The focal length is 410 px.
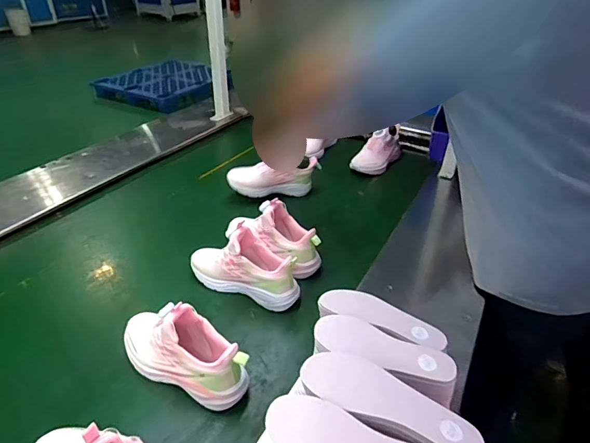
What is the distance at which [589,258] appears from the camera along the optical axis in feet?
2.243

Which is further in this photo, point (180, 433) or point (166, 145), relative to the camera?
point (166, 145)

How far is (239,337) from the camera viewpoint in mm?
745

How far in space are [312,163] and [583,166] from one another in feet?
2.112

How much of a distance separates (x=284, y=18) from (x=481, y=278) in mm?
1878

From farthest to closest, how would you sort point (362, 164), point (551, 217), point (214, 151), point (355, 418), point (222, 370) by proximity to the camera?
point (214, 151), point (362, 164), point (551, 217), point (222, 370), point (355, 418)

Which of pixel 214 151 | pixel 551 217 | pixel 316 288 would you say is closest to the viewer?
pixel 551 217

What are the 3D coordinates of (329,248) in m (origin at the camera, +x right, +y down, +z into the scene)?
(0.081, 0.063, 0.963)

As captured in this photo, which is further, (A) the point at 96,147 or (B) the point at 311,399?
(A) the point at 96,147

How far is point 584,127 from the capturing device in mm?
583

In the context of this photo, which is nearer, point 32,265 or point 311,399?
point 311,399

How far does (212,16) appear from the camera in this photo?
134.8 centimetres

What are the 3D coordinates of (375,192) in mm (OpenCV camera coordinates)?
(239, -85, 1205)

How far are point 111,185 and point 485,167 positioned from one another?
987mm

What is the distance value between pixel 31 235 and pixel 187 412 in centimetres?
63.8

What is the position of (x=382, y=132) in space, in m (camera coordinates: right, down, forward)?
(0.276, -0.279, 1.283)

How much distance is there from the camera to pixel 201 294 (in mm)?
849

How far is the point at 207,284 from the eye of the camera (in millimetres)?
851

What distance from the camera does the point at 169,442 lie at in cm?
59.4

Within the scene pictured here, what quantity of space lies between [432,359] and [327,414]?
7.67 inches

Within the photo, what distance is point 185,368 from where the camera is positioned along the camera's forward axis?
0.620 metres

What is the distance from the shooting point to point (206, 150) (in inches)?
62.59

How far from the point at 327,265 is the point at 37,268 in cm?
63.7
